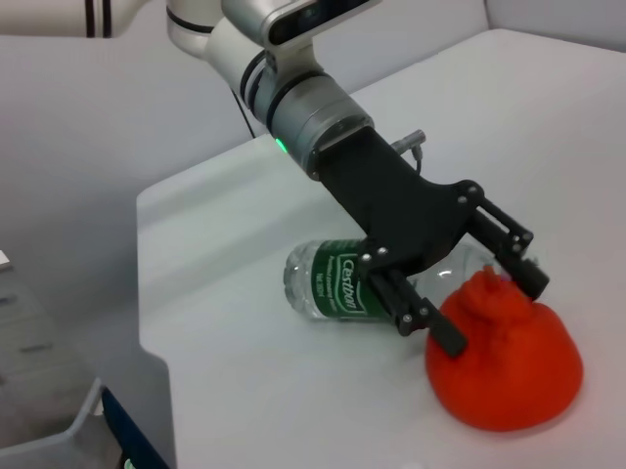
### Need the closer of the point at (279,103) and the point at (124,113) to the camera.
the point at (279,103)

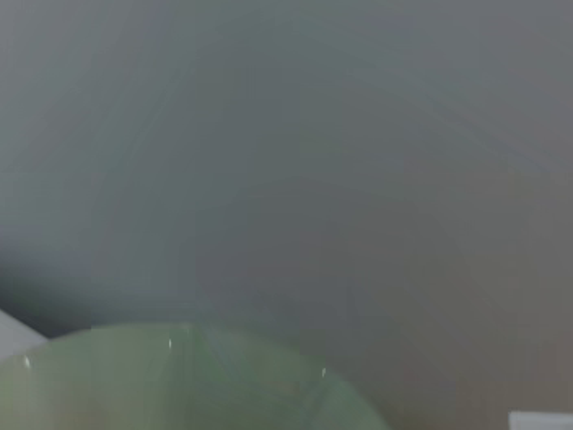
### Need the closer of the point at (401,23) and the point at (61,422) to the camera.
the point at (401,23)

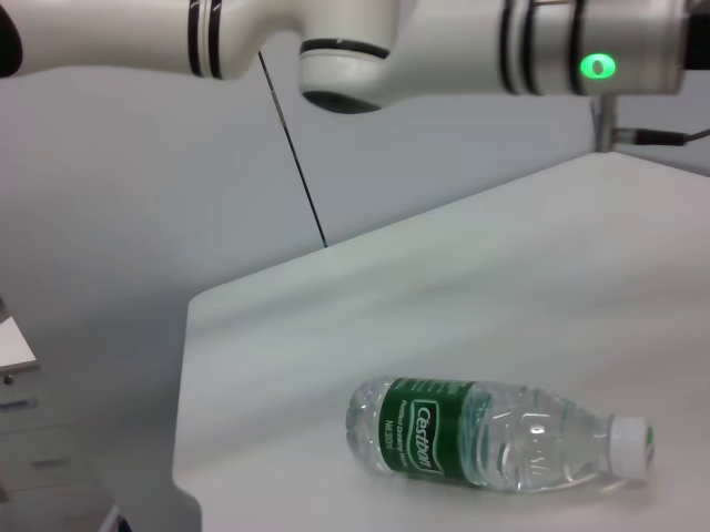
### Need the closer of the point at (341,258) and the point at (615,356) to the camera.
the point at (615,356)

